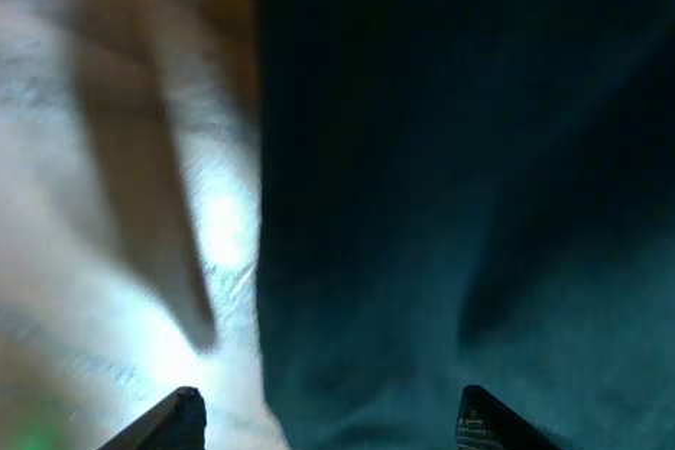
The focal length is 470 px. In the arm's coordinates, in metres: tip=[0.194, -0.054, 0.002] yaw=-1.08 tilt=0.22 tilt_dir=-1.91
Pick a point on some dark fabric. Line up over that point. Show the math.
Dark fabric: pixel (522, 236)
Spot straight below the gripper: (308, 357)
Error right in the image ≈ 0.043 m
Error up in the image ≈ 0.030 m
Image right, in the arm's axes = (cos(yaw), sin(yaw)) = (cos(-1.08), sin(-1.08)) = (0.471, -0.882)
Image up, in the arm's axes = (-sin(yaw), cos(yaw)) = (0.882, 0.471)
Move = error right * image right + error up * image up = 0.043 * (0.471, -0.882) + 0.030 * (0.882, 0.471) = (0.047, -0.024) m
Goal = tip + move = (0.194, -0.054) + (0.047, -0.024) = (0.241, -0.078) m
Distance to move = sqrt(0.047^2 + (-0.024)^2) = 0.053 m
Lined up already (within 0.02 m)? 0.053 >= 0.02, so no
